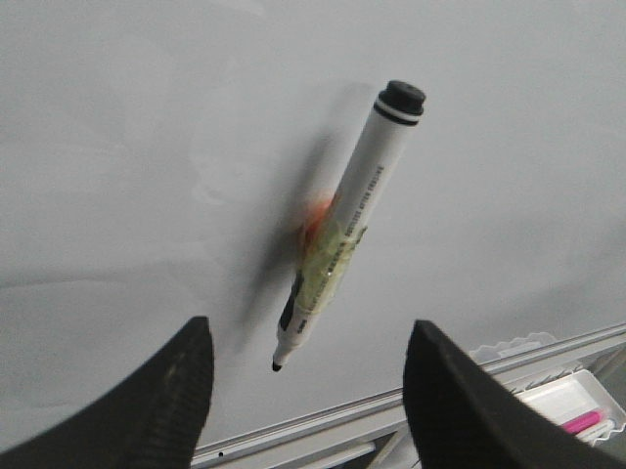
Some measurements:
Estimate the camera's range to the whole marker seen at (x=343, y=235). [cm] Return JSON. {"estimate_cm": 17.0}
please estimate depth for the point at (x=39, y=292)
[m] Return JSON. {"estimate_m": 0.149}
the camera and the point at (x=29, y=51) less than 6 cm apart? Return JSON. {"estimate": false}
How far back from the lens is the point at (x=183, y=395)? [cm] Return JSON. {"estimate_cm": 8.7}
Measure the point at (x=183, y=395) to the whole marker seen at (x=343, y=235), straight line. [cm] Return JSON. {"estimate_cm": 9.3}
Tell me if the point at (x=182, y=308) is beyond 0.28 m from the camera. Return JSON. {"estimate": false}
